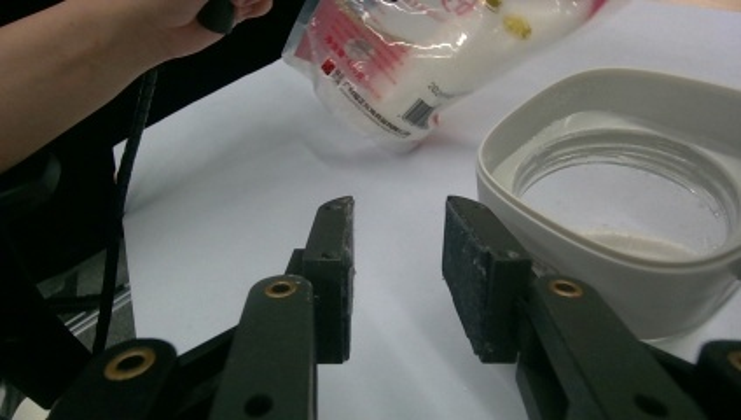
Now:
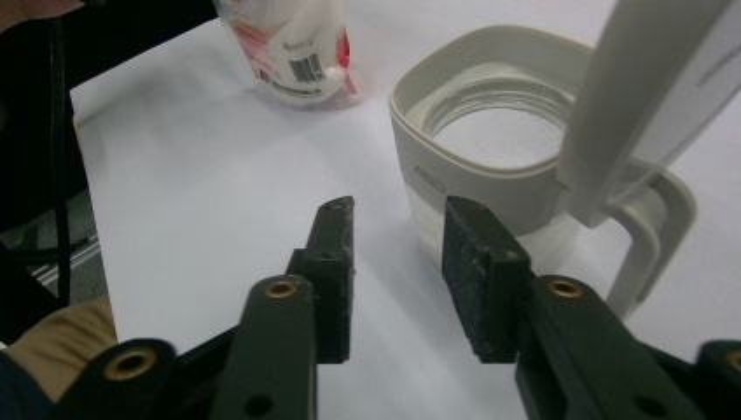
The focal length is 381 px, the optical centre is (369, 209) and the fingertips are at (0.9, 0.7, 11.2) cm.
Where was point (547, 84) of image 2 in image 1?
[666, 136]
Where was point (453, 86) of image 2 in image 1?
[542, 141]
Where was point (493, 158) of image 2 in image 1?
[577, 218]
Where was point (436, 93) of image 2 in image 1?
[522, 150]
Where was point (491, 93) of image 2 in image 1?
[590, 147]
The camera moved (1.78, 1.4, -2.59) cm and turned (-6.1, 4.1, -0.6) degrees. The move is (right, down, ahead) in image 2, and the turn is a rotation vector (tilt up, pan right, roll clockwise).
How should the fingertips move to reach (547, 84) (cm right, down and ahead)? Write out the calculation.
Same point in image 1: (666, 136)
Lens distortion: small
Without the rotation = (666, 136) rotated by (6.1, -4.1, 0.6) degrees = (632, 101)
Parallax in x = 632 − 547 = 85 px
Pixels from centre = 632 − 369 = 263 px
Depth = (focal length × move right − pixels from centre × move ahead) ÷ parallax = (381 × 1.78 − 263 × (-2.59)) ÷ 85 = (678.18 − (-681.17)) ÷ 85 = 1359.35 ÷ 85 = 16.0 cm
Right of the camera = (x − centre x) × depth ÷ focal length = (547 − 369) × 16.0 ÷ 381 = 7.5 cm
Down from the camera = (y − centre y) × depth ÷ focal length = (84 − 209) × 16.0 ÷ 381 = -5.2 cm
From the fingertips = (right, down, depth) − fingertips = (7.5, -5.2, 16.0) − (0.9, 0.7, 11.2) = (6.6, -5.9, 4.8) cm
If I closed now, would that point be between the fingertips? no
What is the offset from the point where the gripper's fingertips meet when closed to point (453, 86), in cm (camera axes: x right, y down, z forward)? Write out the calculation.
Same point in image 1: (542, 141)
Lens distortion: small
Without the rotation = (542, 141) rotated by (6.1, -4.1, 0.6) degrees = (515, 103)
Parallax in x = 515 − 453 = 62 px
Pixels from centre = 515 − 369 = 146 px
Depth = (focal length × move right − pixels from centre × move ahead) ÷ parallax = (381 × 1.78 − 146 × (-2.59)) ÷ 62 = (678.18 − (-378.14)) ÷ 62 = 1056.32 ÷ 62 = 17.0 cm
Right of the camera = (x − centre x) × depth ÷ focal length = (453 − 369) × 17.0 ÷ 381 = 3.7 cm
Down from the camera = (y − centre y) × depth ÷ focal length = (86 − 209) × 17.0 ÷ 381 = -5.5 cm
From the fingertips = (right, down, depth) − fingertips = (3.7, -5.5, 17.0) − (0.9, 0.7, 11.2) = (2.8, -6.2, 5.8) cm
If I closed now, would that point be between the fingertips? no
